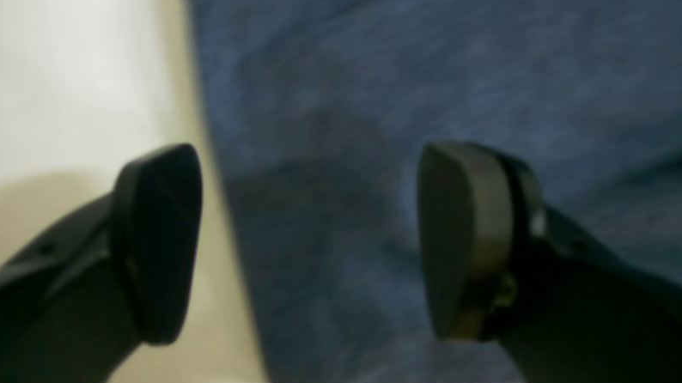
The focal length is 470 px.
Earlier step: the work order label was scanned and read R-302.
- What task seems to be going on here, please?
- The gripper seems to be handling a piece of dark blue fabric.
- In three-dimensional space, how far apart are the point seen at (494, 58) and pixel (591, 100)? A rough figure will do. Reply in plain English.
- In the real scene, the point seen at (494, 58) and pixel (591, 100) are separated by 3 cm, point to point.
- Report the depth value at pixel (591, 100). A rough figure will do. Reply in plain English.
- Seen from the camera, pixel (591, 100) lies at a depth of 14 cm.
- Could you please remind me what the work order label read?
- The work order label read R-302.
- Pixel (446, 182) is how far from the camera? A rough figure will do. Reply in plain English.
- Looking through the camera, pixel (446, 182) is about 9 cm away.
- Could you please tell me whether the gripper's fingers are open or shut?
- The gripper's fingers are open, with a gap between them.
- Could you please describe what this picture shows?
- A blurry close-up shows a dark blue piece of fabric lying on a pale surface, with two dark gripper fingers in the foreground.
